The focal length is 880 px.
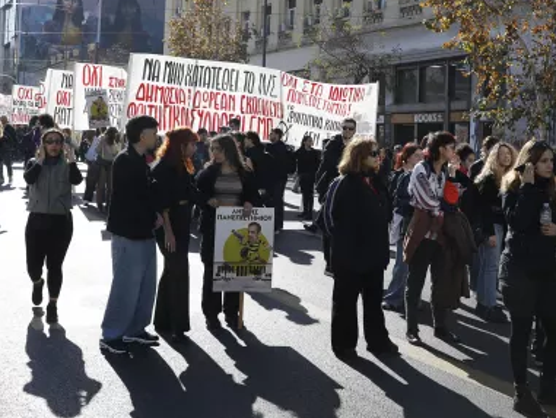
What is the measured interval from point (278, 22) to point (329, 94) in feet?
93.9

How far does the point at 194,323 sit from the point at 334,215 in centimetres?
199

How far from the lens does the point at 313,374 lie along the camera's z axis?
6.53m

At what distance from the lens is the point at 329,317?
27.9 feet

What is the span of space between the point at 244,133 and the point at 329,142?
5.66 feet

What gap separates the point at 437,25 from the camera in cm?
2080

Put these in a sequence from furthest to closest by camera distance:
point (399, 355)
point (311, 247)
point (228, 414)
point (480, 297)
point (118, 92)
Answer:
point (118, 92)
point (311, 247)
point (480, 297)
point (399, 355)
point (228, 414)

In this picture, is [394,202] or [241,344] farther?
[394,202]

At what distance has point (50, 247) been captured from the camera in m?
8.33

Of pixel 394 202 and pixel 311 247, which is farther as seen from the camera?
pixel 311 247

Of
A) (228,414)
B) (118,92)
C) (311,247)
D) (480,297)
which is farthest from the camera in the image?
(118,92)

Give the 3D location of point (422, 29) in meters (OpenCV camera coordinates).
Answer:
(5.23, -6.48, 31.37)

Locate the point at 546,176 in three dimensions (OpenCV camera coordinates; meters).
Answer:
(1.80, -0.22, 5.81)

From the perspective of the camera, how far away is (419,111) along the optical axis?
32104mm

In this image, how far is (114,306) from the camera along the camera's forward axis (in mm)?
7144

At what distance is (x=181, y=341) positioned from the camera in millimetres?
7536

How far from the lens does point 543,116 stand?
843 inches

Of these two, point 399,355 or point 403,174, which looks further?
point 403,174

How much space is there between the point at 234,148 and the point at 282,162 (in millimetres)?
5786

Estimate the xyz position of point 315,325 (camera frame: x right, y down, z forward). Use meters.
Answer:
(0.35, 1.06, 8.21)

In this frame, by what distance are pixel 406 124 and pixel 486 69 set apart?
1304cm

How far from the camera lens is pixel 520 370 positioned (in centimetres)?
575

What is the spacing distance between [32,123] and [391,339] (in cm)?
1906
